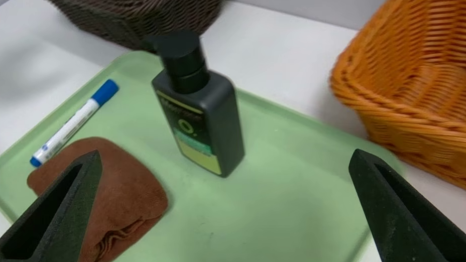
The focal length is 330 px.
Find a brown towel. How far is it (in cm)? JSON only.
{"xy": [130, 204], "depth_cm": 27.7}
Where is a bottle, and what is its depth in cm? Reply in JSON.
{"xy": [195, 91], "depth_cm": 24.3}
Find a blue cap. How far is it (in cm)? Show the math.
Position in the image: (105, 92)
Endpoints: (96, 101), (115, 82)
Span in pixels = √((115 - 96)² + (101 - 82)²) = 27 px
Real span ≈ 3.5 cm
Distance = focal length × real span / span in pixels = 330 × 3.5 / 27 = 42.8 cm
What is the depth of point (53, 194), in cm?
9.4
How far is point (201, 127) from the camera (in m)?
0.26
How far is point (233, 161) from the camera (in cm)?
31.0
